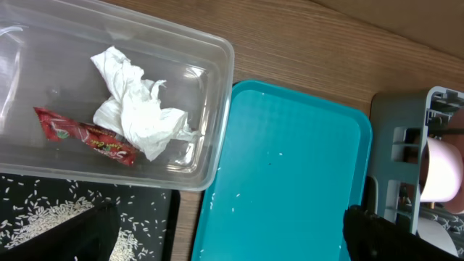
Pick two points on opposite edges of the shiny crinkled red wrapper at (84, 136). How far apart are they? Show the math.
Physical size ≈ 13.0 cm
Edge pixels: (39, 121), (136, 154)
Size in pixels = √((136 − 39)² + (154 − 121)²) = 102 px
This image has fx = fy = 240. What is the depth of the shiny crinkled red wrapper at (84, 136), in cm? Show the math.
Distance from the camera = focal length × physical size / size in pixels = 240 × 13.0 / 102 = 30.6 cm
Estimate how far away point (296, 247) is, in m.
0.423
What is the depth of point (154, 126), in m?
0.320
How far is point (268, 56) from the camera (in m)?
0.413
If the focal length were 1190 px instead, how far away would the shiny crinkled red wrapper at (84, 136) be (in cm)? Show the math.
Distance from the camera = focal length × physical size / size in pixels = 1190 × 13.0 / 102 = 151.7 cm
